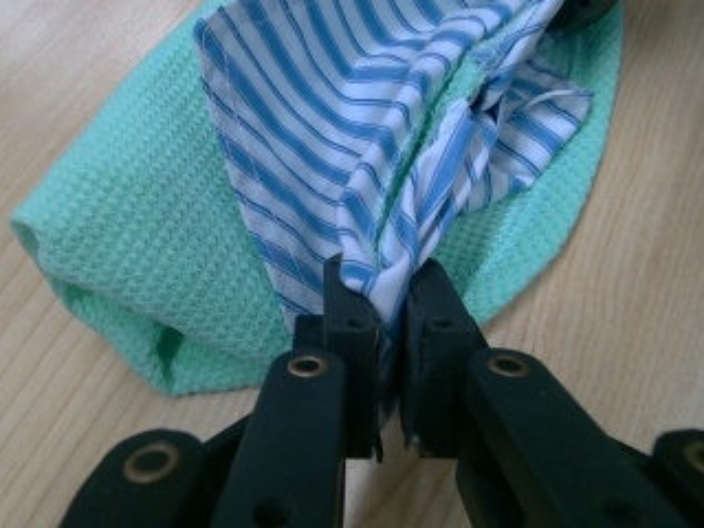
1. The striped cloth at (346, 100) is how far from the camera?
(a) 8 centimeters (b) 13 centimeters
(b)
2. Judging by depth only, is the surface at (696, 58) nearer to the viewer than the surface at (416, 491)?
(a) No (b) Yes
(a)
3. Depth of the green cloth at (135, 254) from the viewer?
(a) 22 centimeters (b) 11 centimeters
(b)
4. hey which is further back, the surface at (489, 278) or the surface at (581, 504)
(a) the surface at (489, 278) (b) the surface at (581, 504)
(a)
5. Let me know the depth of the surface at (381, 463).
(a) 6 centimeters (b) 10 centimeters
(b)
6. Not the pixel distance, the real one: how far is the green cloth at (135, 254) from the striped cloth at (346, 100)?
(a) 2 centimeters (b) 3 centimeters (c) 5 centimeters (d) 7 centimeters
(d)
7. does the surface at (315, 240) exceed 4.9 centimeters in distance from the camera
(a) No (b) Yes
(b)
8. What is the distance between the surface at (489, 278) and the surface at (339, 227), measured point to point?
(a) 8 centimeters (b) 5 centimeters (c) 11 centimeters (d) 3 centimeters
(d)
